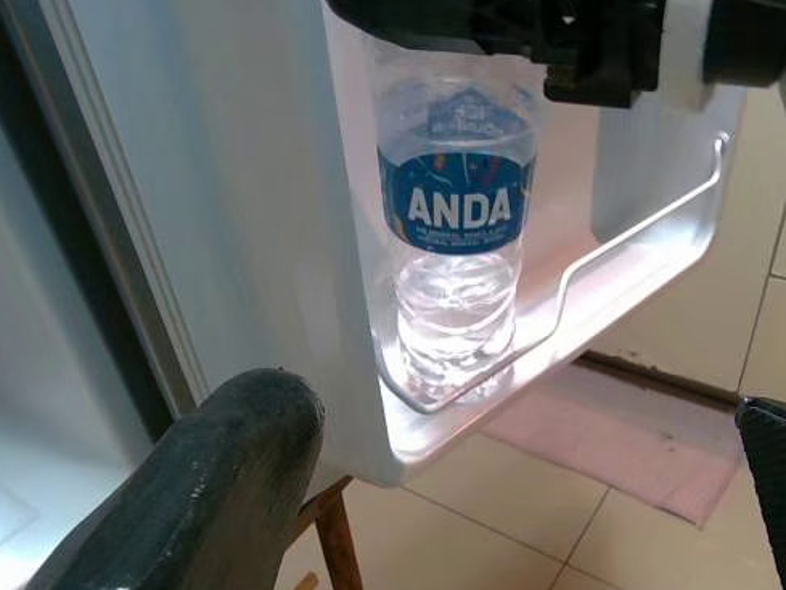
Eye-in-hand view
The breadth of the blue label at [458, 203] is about 59 mm.
